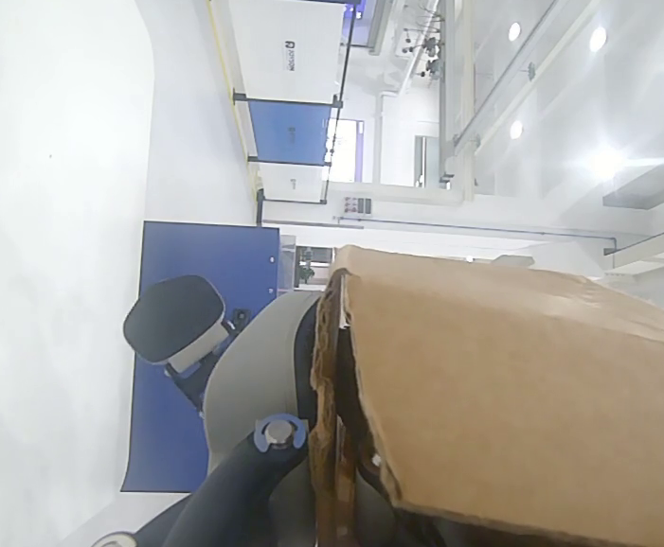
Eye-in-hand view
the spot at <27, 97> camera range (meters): 0.36
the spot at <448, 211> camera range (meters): 6.02
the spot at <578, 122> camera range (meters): 5.21
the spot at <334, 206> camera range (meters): 6.37
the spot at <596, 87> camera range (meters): 4.89
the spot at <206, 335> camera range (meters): 0.27
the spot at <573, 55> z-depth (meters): 4.99
